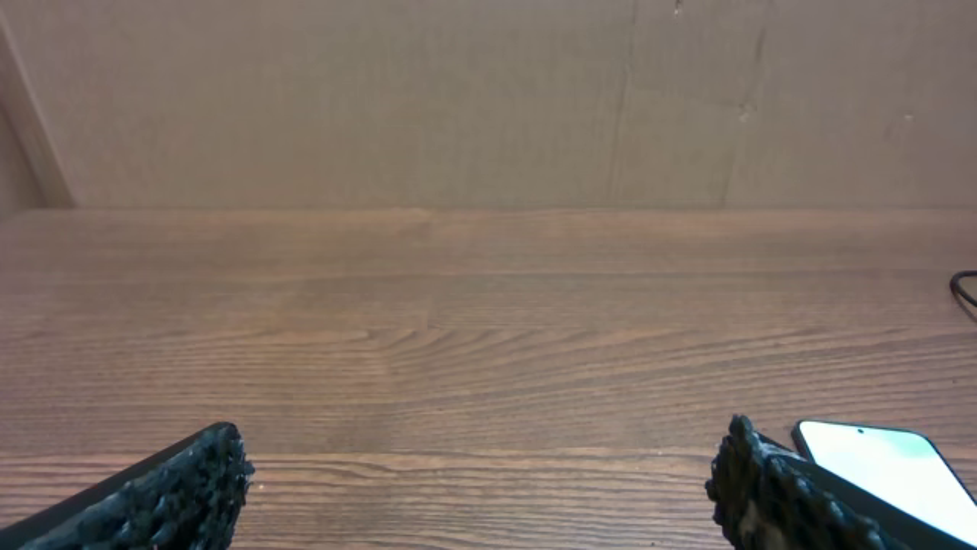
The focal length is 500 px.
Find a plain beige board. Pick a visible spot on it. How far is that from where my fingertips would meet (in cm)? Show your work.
Where the fingertips would meet: pixel (485, 451), depth ≈ 9.5 cm
Plain beige board: pixel (255, 104), depth ≈ 56.1 cm
Ahead = object depth − fingertip depth = 56.1 − 9.5 = 46.6 cm
Right of the fingertips ≈ -26.6 cm
Down from the fingertips ≈ -22.9 cm
Distance = √(ahead² + right² + down²) = √(46.6² + (-26.6)² + (-22.9)²) = 58.3 cm
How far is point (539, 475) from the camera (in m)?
0.285
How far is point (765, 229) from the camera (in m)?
0.568
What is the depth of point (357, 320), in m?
0.416
